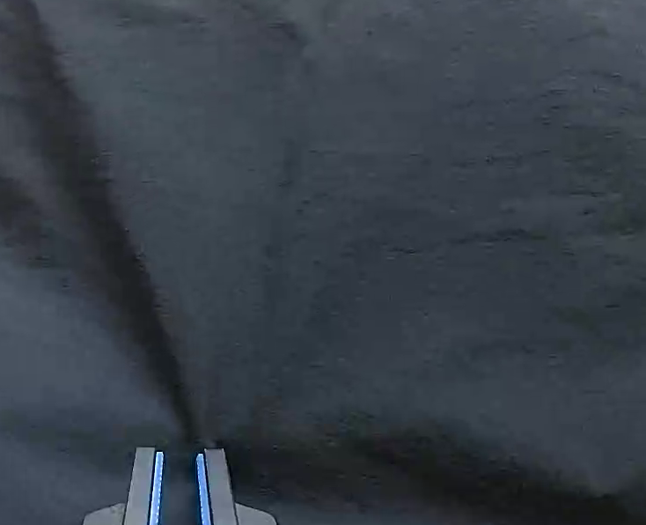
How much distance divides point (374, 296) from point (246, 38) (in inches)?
3.56

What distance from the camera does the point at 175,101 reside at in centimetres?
15.7

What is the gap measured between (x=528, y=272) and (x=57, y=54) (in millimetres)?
164

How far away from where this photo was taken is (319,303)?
0.13 metres

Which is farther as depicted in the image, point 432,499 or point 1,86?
point 1,86

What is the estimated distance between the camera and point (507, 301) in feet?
0.42

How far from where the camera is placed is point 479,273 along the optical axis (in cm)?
13.1

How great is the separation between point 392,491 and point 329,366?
33 millimetres

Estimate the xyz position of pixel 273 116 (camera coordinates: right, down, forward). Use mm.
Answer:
(-13, -41, 153)

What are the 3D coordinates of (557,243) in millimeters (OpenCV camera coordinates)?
(59, -6, 130)

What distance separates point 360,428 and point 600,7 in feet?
0.49

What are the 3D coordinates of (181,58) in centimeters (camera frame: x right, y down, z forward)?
(-4.1, -6.5, 16.4)

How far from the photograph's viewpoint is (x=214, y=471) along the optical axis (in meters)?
0.11

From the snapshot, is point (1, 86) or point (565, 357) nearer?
point (565, 357)

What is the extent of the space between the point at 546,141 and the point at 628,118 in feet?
0.09

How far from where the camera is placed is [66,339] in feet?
0.44

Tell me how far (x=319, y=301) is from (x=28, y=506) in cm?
9.1

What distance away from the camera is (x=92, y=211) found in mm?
147

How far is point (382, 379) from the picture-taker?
12.4 cm

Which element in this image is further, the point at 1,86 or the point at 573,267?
the point at 1,86

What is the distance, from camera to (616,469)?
0.348 ft
